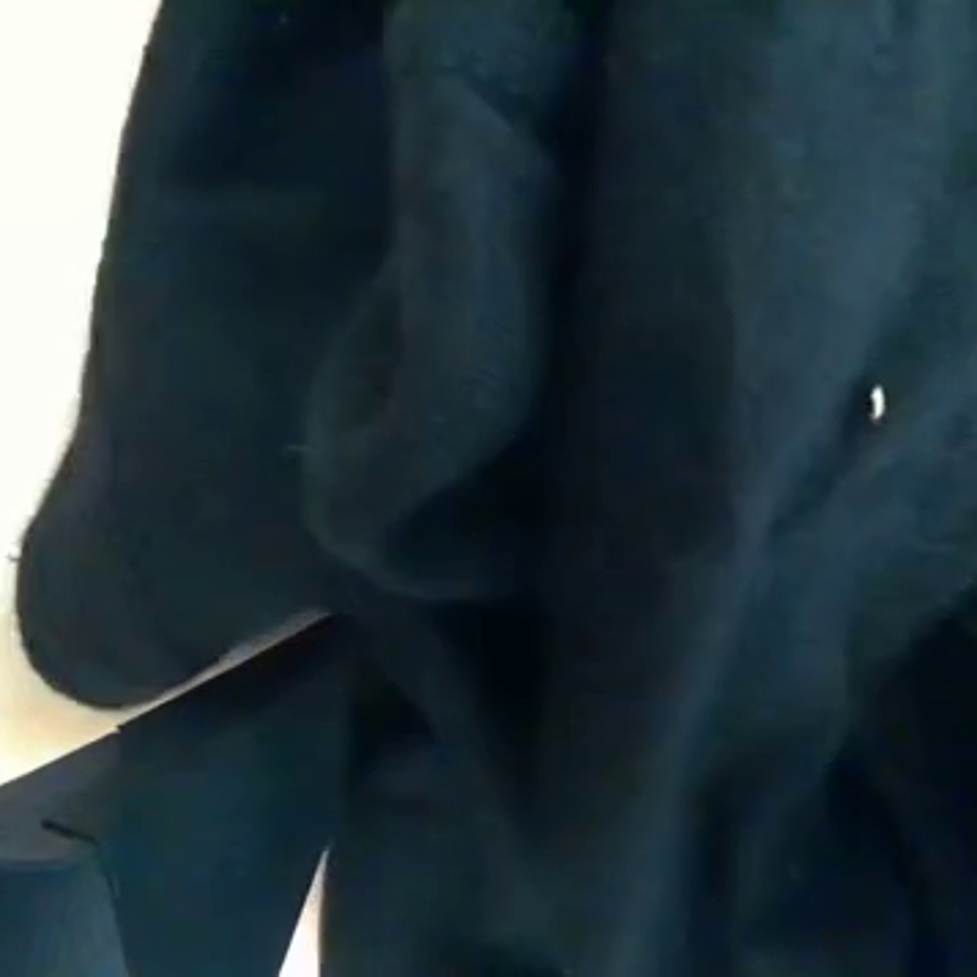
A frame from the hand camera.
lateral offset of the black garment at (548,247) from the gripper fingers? Left 1.1cm
